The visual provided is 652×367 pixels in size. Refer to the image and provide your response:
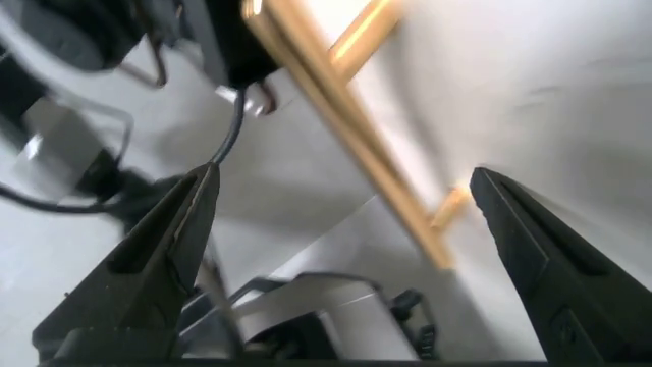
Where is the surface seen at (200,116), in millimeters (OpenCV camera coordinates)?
(-237, -127, 642)

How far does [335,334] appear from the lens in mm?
706

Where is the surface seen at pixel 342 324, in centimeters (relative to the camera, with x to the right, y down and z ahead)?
(4.1, 30.3, 71.4)

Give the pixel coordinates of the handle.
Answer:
[346, 133]

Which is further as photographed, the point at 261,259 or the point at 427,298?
the point at 261,259

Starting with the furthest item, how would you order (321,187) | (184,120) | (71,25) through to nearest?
1. (321,187)
2. (184,120)
3. (71,25)

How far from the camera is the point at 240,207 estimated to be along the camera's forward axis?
820 mm

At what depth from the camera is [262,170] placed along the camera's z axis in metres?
0.765

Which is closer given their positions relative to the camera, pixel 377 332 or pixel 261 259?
pixel 377 332

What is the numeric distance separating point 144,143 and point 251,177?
228mm

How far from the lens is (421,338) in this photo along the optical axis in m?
0.670

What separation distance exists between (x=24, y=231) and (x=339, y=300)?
69.0 centimetres

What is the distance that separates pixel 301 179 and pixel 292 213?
115mm

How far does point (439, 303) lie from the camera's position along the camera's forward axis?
2.328 feet

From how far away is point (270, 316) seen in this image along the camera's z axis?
0.736 metres

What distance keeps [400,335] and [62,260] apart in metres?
0.780

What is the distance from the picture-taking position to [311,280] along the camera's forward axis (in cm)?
78.4

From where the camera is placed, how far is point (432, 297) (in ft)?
2.359
